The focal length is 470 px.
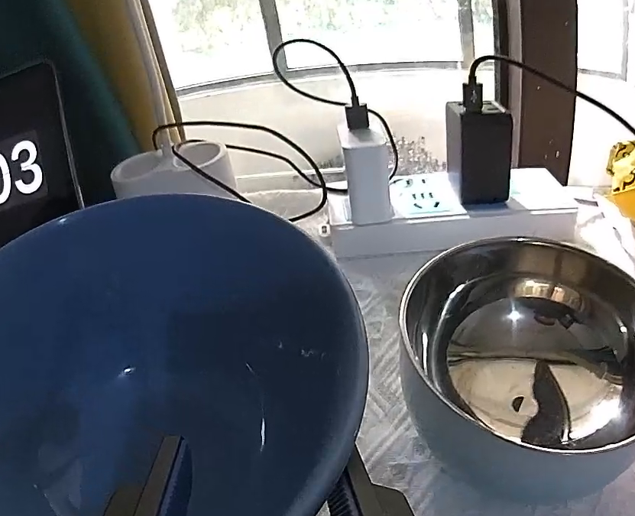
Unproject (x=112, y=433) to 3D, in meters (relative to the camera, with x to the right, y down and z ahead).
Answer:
(-0.084, 0.071, 0.171)

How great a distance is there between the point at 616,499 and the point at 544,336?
0.082m

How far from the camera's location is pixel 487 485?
151mm

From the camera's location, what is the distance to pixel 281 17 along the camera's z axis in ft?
5.446

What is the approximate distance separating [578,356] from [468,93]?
0.587 feet

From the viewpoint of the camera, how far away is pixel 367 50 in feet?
5.705

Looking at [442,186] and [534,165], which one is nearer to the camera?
[442,186]

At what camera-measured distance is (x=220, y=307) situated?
179mm

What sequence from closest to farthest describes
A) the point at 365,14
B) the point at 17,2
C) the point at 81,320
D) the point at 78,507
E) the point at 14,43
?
the point at 78,507 < the point at 81,320 < the point at 17,2 < the point at 14,43 < the point at 365,14

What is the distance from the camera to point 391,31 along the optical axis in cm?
168.9

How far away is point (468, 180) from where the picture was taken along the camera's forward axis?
30.4cm

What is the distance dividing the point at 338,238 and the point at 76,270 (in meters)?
0.179

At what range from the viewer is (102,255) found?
182mm

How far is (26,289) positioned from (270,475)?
0.124 metres

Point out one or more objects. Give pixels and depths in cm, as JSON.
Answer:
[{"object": "light blue steel bowl", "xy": [539, 360], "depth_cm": 18.3}]

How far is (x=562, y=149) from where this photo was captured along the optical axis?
437 millimetres

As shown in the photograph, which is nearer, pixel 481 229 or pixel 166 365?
pixel 166 365

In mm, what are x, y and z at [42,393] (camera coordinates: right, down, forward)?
(-113, 54, 165)
